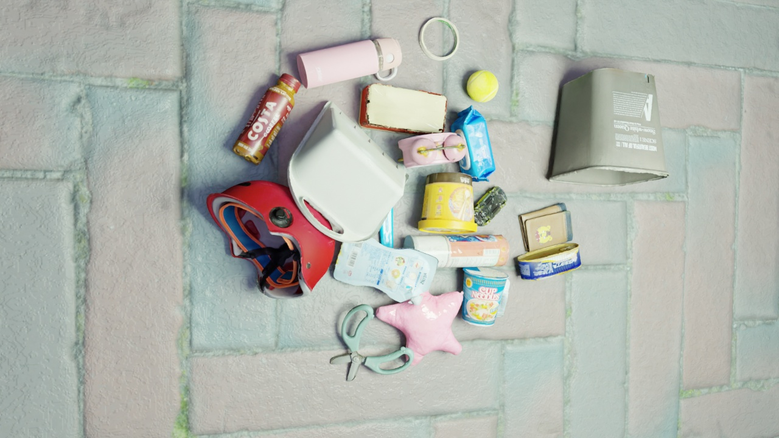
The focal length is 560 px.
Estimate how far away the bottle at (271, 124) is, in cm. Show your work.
Edge pixels: (293, 76), (244, 158)
Actual size parallel to the image plane ≈ 17.8 cm
Size in pixels = sqrt((293 - 244)^2 + (158 - 76)^2) = 96 px
Distance = focal length * actual size / size in pixels = 560 * 17.8 / 96 = 103.8 cm
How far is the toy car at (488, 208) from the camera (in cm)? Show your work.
Edge pixels: (503, 191), (475, 221)
Actual size parallel to the image plane ≈ 9.1 cm
Size in pixels = sqrt((503 - 475)^2 + (221 - 191)^2) = 41 px
Distance = focal length * actual size / size in pixels = 560 * 9.1 / 41 = 124.3 cm
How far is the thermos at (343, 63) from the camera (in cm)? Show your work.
Edge pixels: (298, 70), (402, 54)
Actual size parallel to the image plane ≈ 20.4 cm
Size in pixels = sqrt((402 - 298)^2 + (70 - 54)^2) = 105 px
Distance = focal length * actual size / size in pixels = 560 * 20.4 / 105 = 108.8 cm
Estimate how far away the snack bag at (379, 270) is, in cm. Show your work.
Edge pixels: (338, 252), (431, 283)
Actual size parallel to the image plane ≈ 19.2 cm
Size in pixels = sqrt((431 - 338)^2 + (283 - 252)^2) = 98 px
Distance = focal length * actual size / size in pixels = 560 * 19.2 / 98 = 109.7 cm
